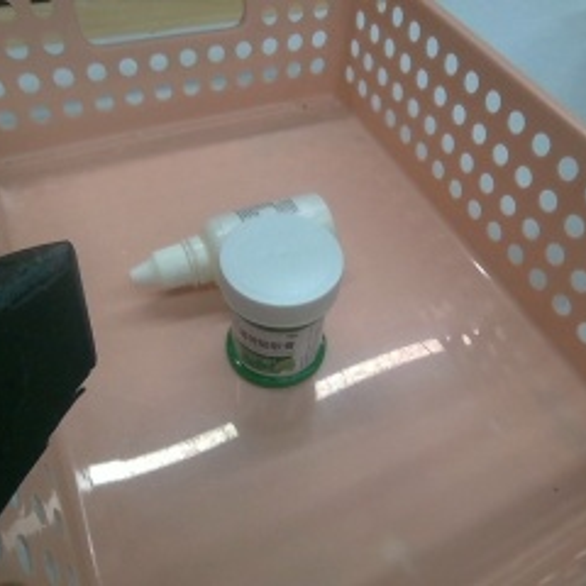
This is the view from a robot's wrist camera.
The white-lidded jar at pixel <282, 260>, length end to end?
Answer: about 0.064 m
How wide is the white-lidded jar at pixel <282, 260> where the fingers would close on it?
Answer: about 0.033 m
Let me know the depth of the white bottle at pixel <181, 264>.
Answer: about 0.208 m
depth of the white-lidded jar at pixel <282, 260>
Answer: about 0.173 m
